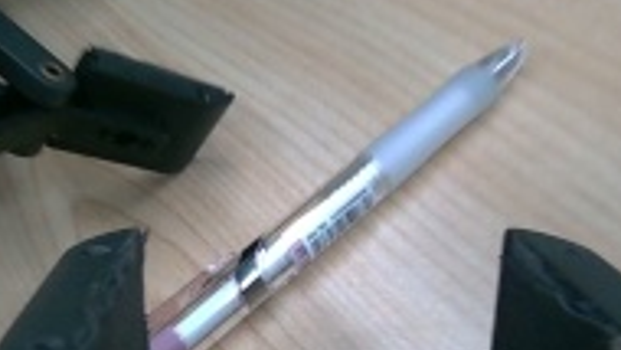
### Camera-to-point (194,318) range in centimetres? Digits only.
14.3

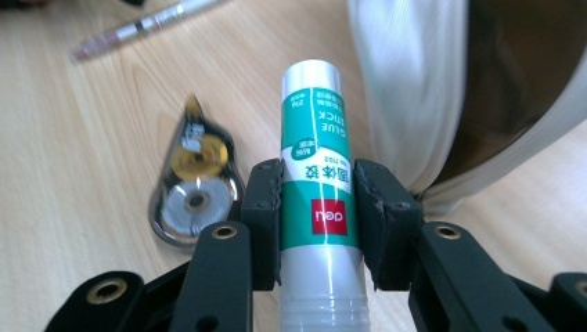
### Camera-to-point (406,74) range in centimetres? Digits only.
9.2

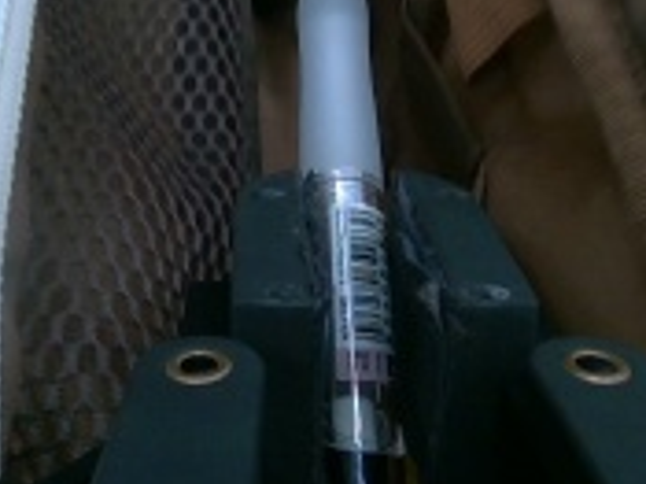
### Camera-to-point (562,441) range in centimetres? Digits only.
6.5

